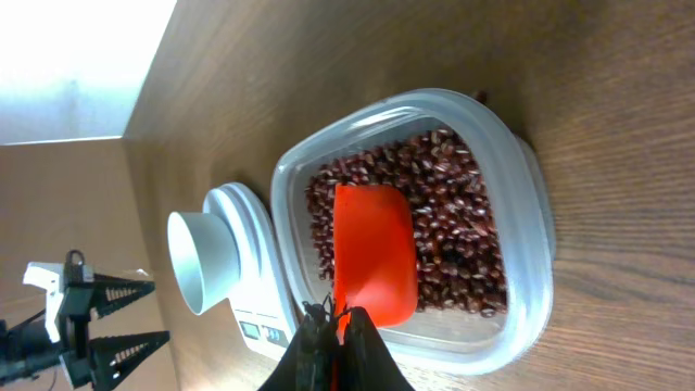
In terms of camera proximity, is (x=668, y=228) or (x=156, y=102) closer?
(x=668, y=228)

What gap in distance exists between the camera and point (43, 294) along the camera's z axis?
92.5 cm

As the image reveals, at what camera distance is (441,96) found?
0.130 metres

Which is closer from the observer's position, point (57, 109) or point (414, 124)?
point (414, 124)

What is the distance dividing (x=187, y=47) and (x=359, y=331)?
22.32 inches

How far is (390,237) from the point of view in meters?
0.133

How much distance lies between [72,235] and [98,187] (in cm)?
15.0

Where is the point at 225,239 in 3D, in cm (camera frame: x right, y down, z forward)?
(-13.0, 4.9, 38.4)

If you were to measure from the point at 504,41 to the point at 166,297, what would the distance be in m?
1.022

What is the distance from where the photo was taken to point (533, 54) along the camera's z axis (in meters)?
0.168

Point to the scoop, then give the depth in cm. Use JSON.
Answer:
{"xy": [375, 255], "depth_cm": 13.0}

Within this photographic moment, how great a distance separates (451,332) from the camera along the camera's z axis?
162 millimetres

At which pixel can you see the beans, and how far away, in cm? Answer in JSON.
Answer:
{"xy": [462, 218], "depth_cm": 16.5}

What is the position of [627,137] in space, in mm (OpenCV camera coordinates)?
(118, -24, 146)

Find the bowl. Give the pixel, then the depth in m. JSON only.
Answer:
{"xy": [201, 261], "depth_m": 0.355}

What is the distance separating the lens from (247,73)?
392 mm

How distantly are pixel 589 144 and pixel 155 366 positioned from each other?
48.84 inches

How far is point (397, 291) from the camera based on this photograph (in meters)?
0.129

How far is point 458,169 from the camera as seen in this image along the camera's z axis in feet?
0.529

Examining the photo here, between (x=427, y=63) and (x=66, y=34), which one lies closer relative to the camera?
(x=427, y=63)
